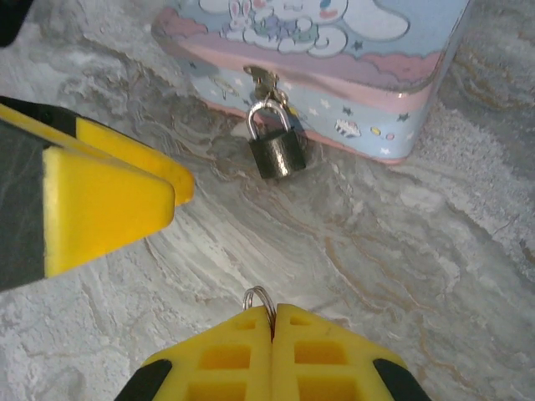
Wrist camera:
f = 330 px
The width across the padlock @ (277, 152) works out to 1.2 inches.
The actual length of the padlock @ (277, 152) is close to 1.9 inches.
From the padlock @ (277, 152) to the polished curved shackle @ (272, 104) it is 1.2 inches.
